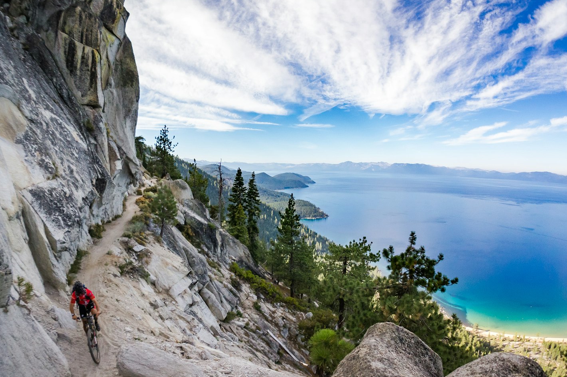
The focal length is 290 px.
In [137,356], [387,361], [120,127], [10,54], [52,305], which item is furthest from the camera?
[120,127]

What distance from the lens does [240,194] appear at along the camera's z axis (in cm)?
4906

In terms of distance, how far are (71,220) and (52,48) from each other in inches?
598

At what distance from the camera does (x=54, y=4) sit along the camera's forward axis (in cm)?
2339

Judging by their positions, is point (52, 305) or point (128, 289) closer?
point (52, 305)

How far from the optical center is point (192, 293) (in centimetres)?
2001

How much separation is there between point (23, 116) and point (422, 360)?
21.2 metres

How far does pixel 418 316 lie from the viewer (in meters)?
12.9

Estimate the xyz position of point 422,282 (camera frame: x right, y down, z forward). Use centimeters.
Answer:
(711, 484, 1413)

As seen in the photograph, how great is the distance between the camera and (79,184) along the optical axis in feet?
58.8

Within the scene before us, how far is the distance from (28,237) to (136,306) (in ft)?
17.6

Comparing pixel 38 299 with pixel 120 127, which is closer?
pixel 38 299

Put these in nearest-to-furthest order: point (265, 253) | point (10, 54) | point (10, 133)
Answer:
1. point (10, 133)
2. point (10, 54)
3. point (265, 253)

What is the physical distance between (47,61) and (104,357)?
21.1 meters

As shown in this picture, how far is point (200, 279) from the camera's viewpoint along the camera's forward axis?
22.7 meters

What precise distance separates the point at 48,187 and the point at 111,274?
5271 millimetres

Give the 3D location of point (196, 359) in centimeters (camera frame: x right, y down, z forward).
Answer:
(-338, 680, 1103)

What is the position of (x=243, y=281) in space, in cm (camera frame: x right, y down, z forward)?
(-449, 1074, 3233)

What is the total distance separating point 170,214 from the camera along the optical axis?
2337cm

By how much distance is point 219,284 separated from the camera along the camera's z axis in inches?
1001

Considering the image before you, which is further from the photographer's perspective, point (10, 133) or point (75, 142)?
point (75, 142)

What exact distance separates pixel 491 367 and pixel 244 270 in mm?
31799

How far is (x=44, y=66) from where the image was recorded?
69.2 ft
